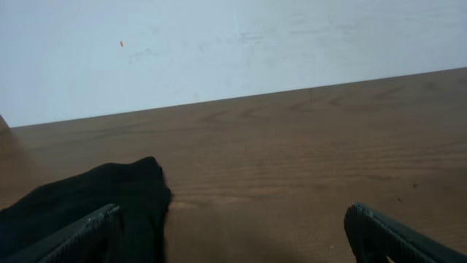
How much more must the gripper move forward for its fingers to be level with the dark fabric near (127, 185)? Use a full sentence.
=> The forward offset of the dark fabric near (127, 185) from the gripper's fingertips along the approach axis is 17.9 centimeters.
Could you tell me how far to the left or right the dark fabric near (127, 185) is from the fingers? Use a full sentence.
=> For the fingers to line up with the dark fabric near (127, 185), the hand should shift 14.3 centimeters left.
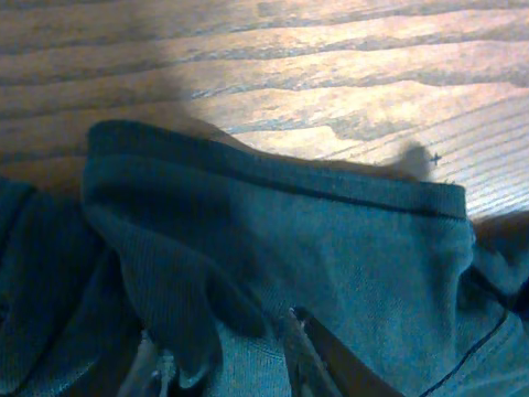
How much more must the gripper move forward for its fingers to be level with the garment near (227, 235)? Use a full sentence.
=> The forward offset of the garment near (227, 235) from the gripper's fingertips along the approach axis is 4.6 centimeters.
